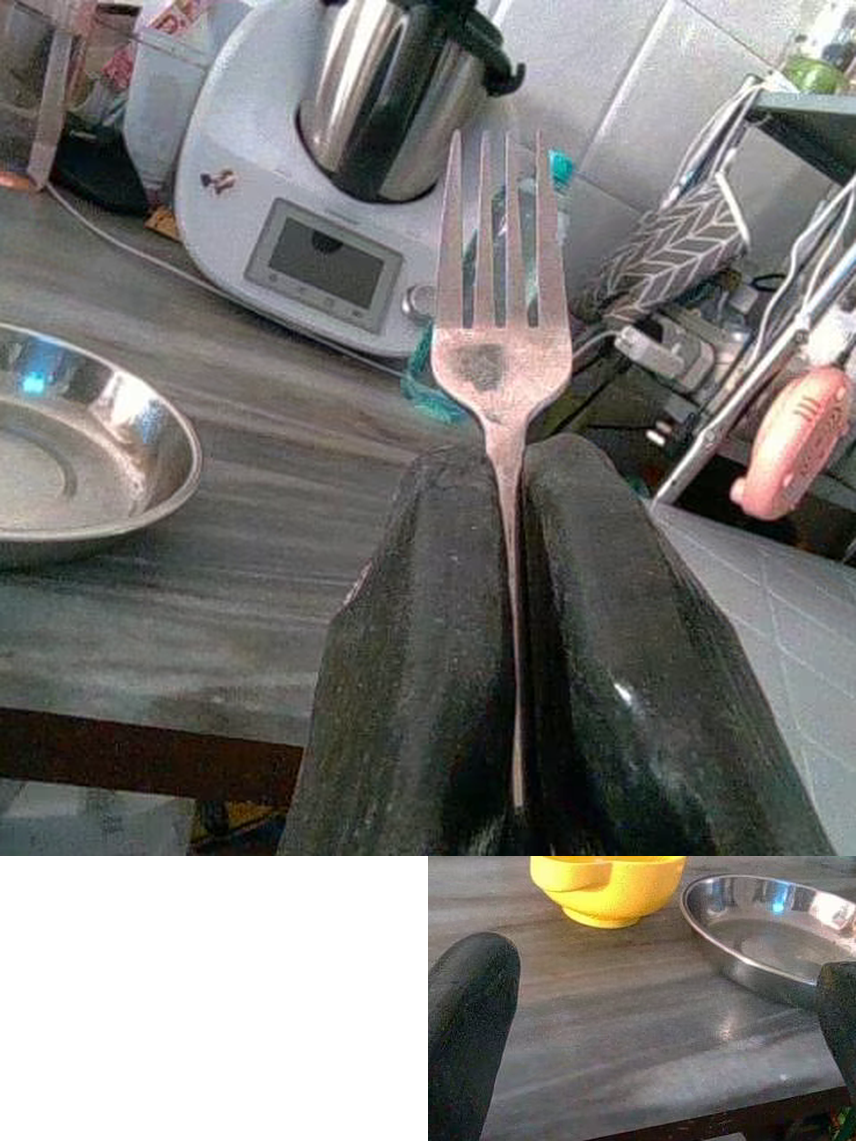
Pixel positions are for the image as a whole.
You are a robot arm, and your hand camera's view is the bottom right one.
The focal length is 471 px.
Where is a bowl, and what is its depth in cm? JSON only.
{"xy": [605, 868], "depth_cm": 27.7}
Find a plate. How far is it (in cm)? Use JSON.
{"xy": [799, 935], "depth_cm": 34.9}
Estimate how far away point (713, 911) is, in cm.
34.7
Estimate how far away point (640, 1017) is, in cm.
24.9
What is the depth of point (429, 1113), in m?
0.063
